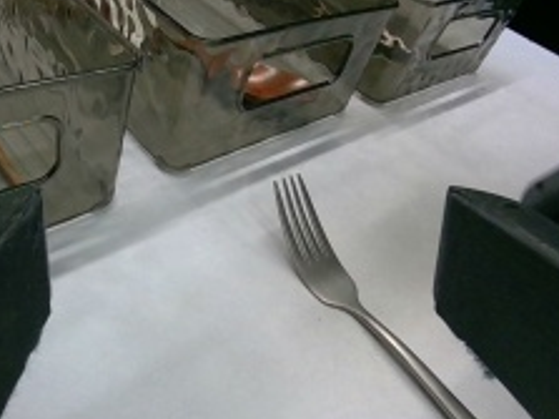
distance from camera to the fork at <372, 317>: 24.1 centimeters
the surface at <274, 357> observed depth: 21.5 centimeters
the surface at <379, 360> range from camera: 23.2 centimeters
viewer distance to the surface at <382, 68>: 37.0 centimeters
the surface at <249, 365> distance to camera: 20.9 centimeters
camera depth of the surface at <269, 297>: 23.6 centimeters
